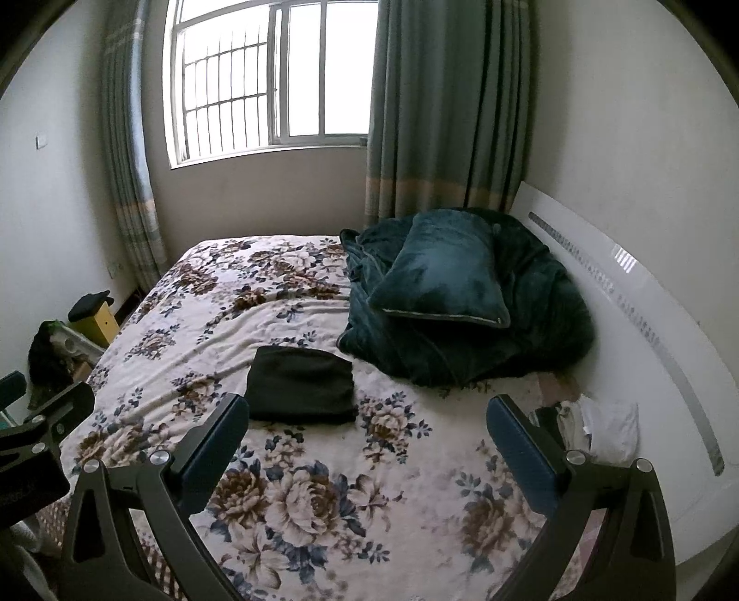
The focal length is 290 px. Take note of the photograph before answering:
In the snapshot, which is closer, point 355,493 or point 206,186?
point 355,493

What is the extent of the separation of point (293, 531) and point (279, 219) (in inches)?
70.84

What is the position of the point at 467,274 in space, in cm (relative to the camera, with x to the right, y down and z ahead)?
(31.7, -12.2, 88.0)

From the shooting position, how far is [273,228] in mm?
1857

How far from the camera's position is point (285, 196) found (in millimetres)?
1719

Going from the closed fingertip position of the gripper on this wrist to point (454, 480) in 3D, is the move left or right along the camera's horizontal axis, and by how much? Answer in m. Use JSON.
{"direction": "right", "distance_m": 0.227}

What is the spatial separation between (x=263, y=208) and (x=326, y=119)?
29.16 inches

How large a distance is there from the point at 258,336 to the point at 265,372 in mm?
202

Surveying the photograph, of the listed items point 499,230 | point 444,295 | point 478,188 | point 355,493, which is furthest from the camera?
point 478,188

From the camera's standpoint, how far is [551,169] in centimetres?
119.8

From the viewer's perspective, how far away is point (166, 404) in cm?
73.2

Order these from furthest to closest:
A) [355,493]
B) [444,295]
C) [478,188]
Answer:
1. [478,188]
2. [444,295]
3. [355,493]

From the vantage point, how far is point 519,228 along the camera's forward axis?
4.024 ft

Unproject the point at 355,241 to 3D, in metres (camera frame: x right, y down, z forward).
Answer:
(-0.068, -0.350, 1.376)

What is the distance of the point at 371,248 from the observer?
4.122 feet

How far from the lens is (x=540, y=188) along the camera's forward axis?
133.4 cm

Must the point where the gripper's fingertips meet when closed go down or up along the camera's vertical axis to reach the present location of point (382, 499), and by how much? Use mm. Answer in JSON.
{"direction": "down", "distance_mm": 440}

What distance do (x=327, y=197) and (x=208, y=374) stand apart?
133.3 centimetres

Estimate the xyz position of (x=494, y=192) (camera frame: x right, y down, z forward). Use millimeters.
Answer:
(808, -778, 1606)

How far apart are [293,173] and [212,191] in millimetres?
627

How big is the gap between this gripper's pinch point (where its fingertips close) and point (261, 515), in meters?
0.68

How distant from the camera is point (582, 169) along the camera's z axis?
3.118 feet

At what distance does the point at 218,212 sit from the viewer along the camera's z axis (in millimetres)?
1765

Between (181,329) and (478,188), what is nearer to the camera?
(181,329)

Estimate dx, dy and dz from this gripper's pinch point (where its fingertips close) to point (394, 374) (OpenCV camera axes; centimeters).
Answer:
(7.8, 16.7, 78.2)

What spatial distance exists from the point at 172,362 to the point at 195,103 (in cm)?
197.8

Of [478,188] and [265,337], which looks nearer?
[265,337]
